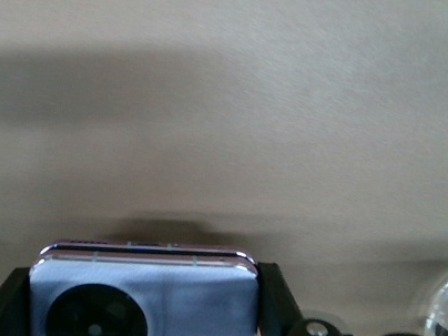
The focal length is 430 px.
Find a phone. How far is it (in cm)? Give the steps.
Pixel: (129, 313)
Edge pixels: (31, 313), (256, 313)
Span in the image = 256 - 31 = 225 px
Actual span ≈ 7.1 cm
Distance = focal length × actual span / span in the image = 430 × 7.1 / 225 = 13.6 cm
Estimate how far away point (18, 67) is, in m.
0.167
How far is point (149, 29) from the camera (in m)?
0.166
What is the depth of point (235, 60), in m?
0.168
